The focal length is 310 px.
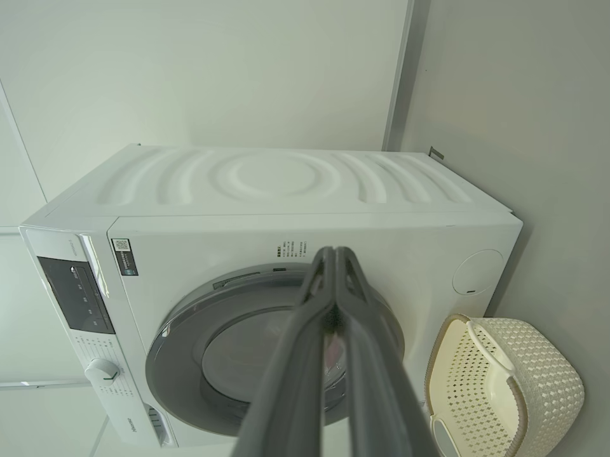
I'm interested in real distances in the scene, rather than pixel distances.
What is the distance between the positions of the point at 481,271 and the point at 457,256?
0.233 feet

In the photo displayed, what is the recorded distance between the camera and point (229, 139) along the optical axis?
3.255 feet

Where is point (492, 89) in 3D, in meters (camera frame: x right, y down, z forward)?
(0.407, -0.303, 0.681)

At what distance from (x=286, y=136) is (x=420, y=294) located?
0.66 metres

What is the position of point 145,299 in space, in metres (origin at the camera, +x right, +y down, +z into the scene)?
(-0.253, 0.113, 0.507)

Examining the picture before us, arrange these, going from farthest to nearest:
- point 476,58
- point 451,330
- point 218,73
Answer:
point 218,73 → point 476,58 → point 451,330

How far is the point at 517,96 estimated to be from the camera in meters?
0.61

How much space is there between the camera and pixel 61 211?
1.556 ft

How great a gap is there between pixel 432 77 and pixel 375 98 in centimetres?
17.3

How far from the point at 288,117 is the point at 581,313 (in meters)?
0.85

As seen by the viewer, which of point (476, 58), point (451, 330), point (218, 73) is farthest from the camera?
point (218, 73)

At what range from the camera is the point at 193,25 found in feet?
2.81

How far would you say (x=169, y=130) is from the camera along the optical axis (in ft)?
3.17

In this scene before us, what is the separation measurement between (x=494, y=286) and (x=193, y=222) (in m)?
0.56

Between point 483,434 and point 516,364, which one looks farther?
point 483,434

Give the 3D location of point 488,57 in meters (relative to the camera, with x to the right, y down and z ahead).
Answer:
(0.409, -0.383, 0.702)

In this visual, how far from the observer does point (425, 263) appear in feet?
1.76

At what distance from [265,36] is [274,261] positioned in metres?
0.68

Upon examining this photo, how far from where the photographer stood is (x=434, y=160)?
857mm

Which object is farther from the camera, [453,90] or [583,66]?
[453,90]

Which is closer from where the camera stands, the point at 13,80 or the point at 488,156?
the point at 488,156

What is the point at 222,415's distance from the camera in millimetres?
649

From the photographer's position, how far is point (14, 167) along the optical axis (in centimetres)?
99.1
